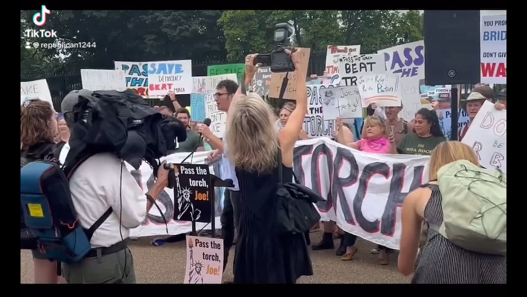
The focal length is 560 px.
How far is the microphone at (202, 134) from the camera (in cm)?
440.2
